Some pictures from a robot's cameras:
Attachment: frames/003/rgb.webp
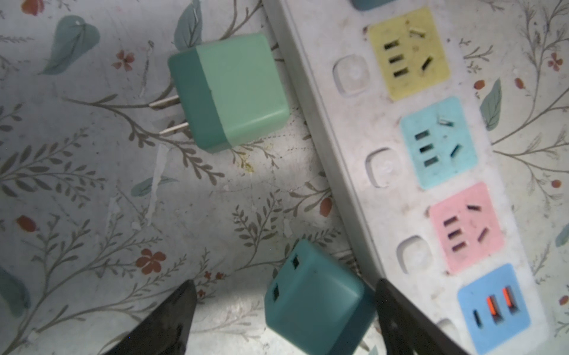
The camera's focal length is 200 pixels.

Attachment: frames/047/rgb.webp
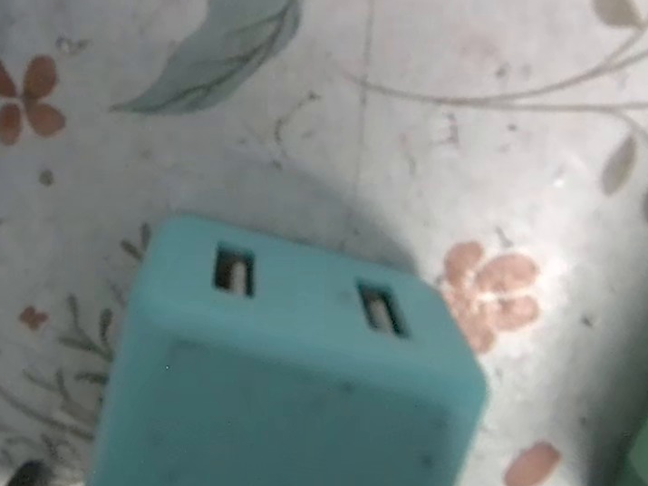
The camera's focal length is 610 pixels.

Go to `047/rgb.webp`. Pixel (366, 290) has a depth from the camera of 8.3 cm.
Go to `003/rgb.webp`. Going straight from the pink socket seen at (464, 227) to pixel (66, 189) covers 20.4 cm.
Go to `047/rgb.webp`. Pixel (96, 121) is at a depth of 7.7 cm.
